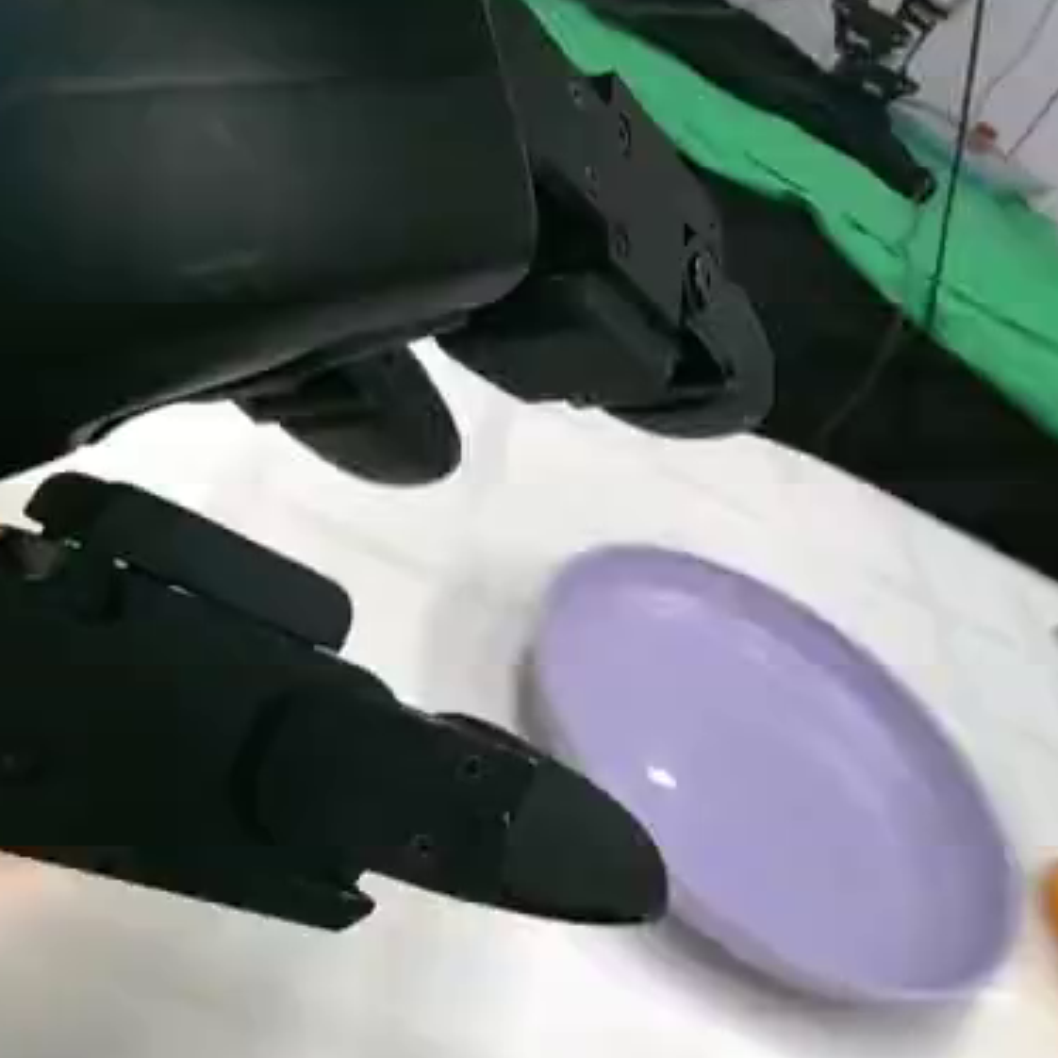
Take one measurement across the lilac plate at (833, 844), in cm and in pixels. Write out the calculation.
Physical size ≈ 19.4 cm
Opposite edges: (603, 550), (940, 998)
Size in the image = √((940 − 603)² + (998 − 550)²) = 561 px
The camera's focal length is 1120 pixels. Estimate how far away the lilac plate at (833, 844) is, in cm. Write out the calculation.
Depth = focal length × physical size / size in the image = 1120 × 19.4 / 561 = 38.7 cm
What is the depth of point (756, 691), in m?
0.446
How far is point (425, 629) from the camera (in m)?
0.386
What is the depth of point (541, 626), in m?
0.377
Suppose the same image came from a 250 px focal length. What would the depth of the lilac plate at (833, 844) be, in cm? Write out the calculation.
Depth = focal length × physical size / size in the image = 250 × 19.4 / 561 = 8.6 cm
